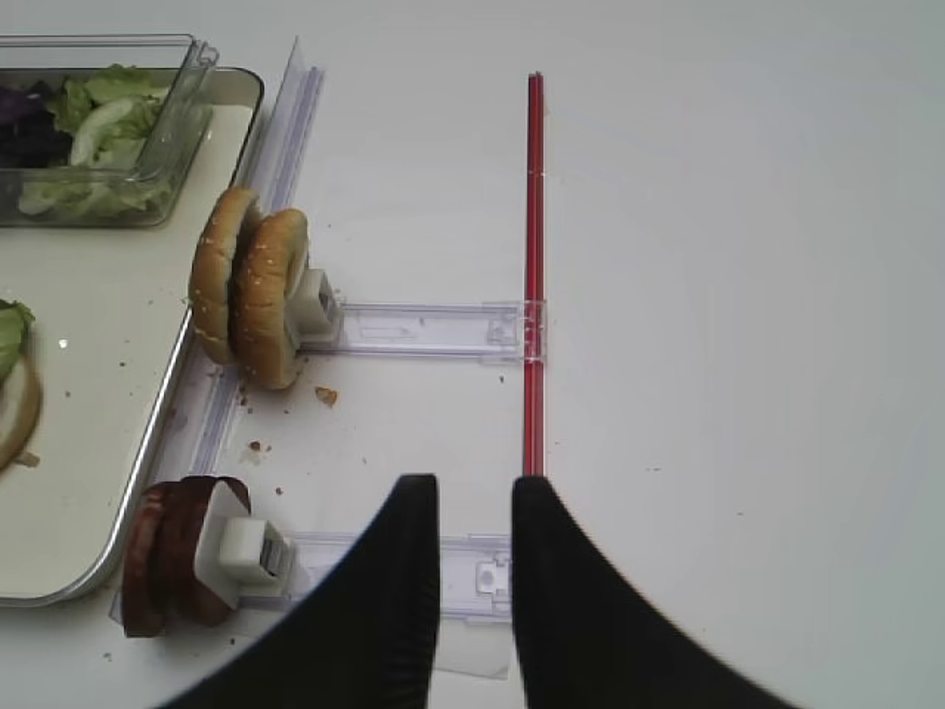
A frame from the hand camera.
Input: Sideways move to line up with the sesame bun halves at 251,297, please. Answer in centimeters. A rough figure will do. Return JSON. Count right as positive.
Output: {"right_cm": -10}
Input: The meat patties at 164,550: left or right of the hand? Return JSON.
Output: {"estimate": "left"}
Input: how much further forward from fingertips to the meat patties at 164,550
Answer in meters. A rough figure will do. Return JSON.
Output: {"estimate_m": 0.13}
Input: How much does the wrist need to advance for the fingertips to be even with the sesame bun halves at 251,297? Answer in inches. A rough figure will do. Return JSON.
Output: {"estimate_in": 8}
